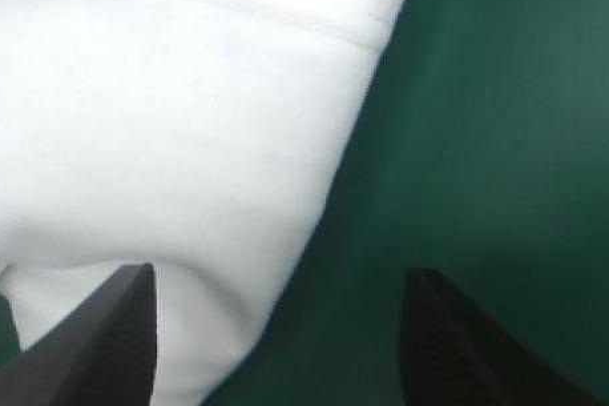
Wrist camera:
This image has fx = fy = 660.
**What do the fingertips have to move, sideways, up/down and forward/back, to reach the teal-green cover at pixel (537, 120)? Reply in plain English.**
To touch the teal-green cover at pixel (537, 120), the robot must shift its gripper 56 mm to the right, 27 mm up and 32 mm forward.

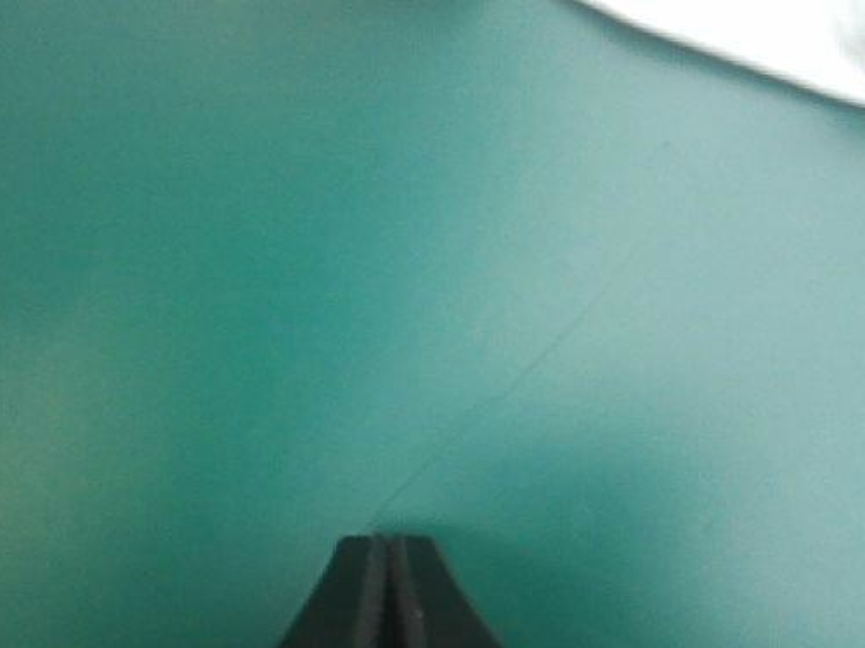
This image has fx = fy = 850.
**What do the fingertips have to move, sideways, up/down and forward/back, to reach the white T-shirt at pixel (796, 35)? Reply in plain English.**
To touch the white T-shirt at pixel (796, 35), the robot must shift its gripper 53 mm to the right, 75 mm up and 18 mm forward.

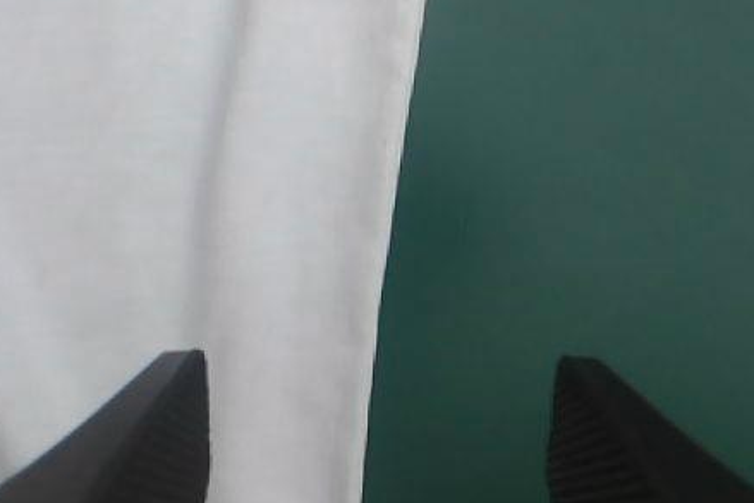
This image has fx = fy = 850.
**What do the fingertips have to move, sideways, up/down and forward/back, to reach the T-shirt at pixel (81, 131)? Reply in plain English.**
To touch the T-shirt at pixel (81, 131), the robot must shift its gripper 87 mm to the left, 1 mm up and 139 mm forward.

